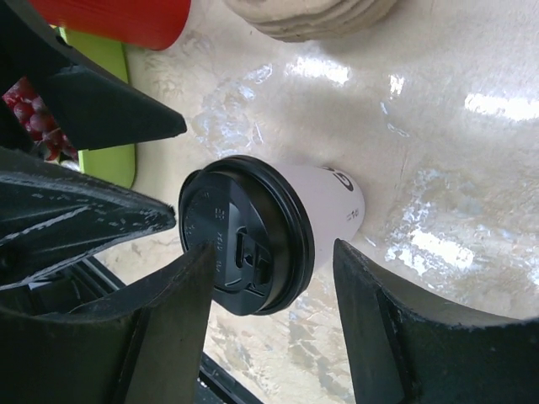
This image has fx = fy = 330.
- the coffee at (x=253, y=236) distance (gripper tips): 1.4 cm
